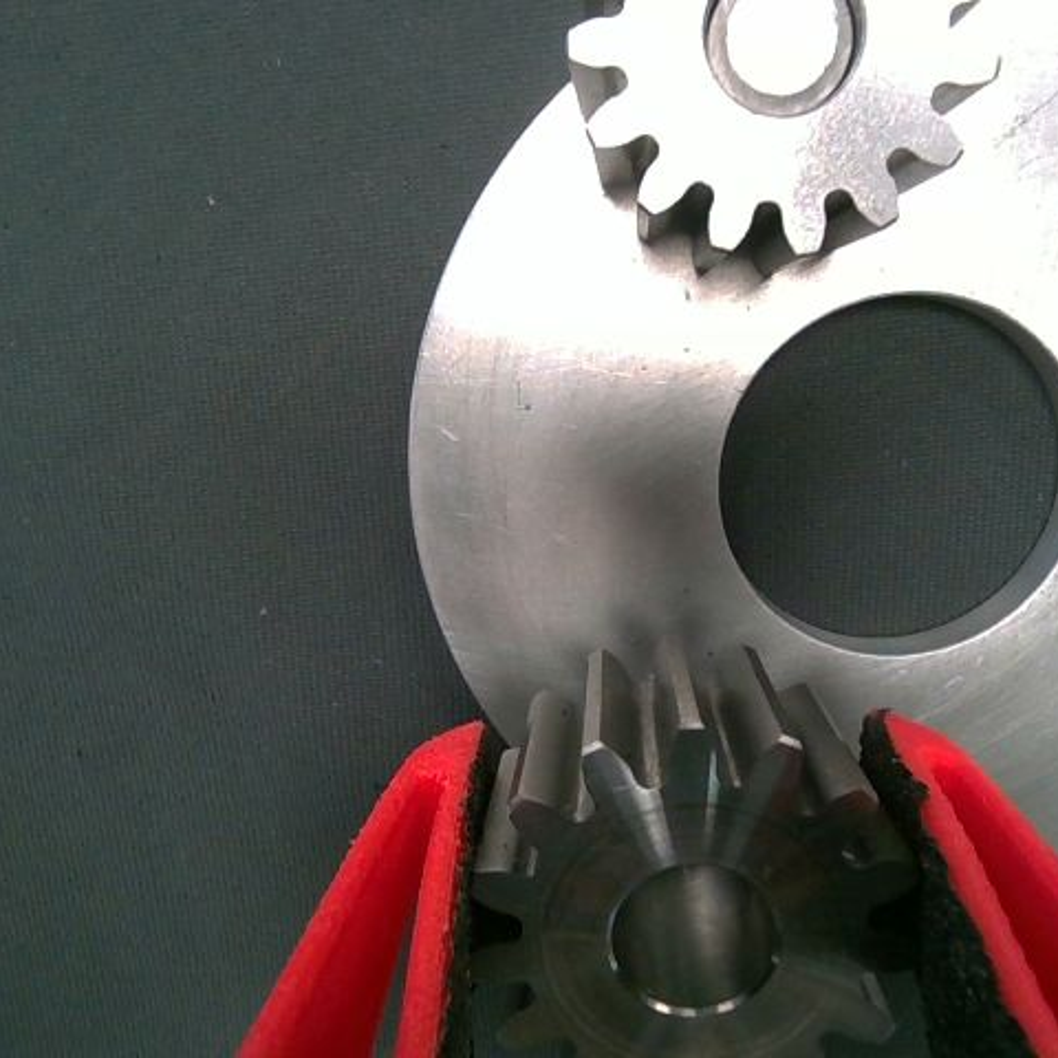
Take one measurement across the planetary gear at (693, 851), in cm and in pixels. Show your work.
Real size ~ 4.0 cm
Endpoints: (479, 851), (907, 851)
Size in the image = 907 - 479 = 428 px
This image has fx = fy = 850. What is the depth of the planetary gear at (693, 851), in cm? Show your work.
Depth = focal length * real size / size in the image = 850 * 4.0 / 428 = 7.9 cm
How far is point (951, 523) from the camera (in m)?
0.124
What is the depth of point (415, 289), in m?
0.118
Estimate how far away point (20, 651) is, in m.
0.132
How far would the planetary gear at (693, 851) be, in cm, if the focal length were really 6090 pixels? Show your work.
Depth = focal length * real size / size in the image = 6090 * 4.0 / 428 = 56.9 cm
